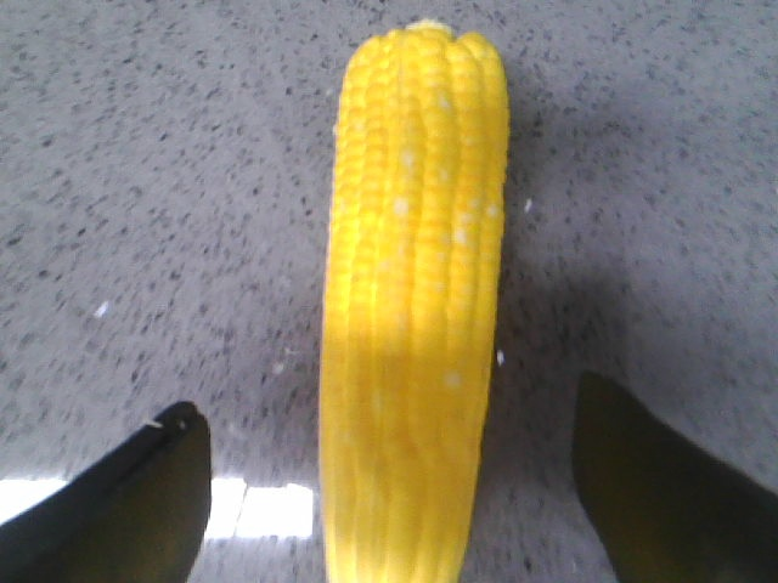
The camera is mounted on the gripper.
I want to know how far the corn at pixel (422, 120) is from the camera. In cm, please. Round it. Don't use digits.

sixteen centimetres

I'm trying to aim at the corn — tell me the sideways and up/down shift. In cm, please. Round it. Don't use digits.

right one centimetre, then up five centimetres

